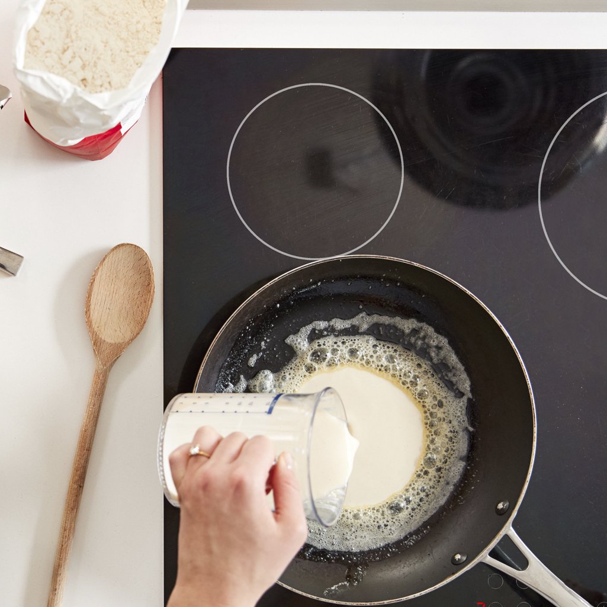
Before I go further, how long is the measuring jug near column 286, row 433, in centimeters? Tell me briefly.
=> I'd put the measuring jug near column 286, row 433 at 14.6 centimeters.
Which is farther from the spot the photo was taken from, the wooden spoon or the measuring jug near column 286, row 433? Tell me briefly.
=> I'd go with the wooden spoon.
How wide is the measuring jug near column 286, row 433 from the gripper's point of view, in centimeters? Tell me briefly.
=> Best guess: 8.4 centimeters.
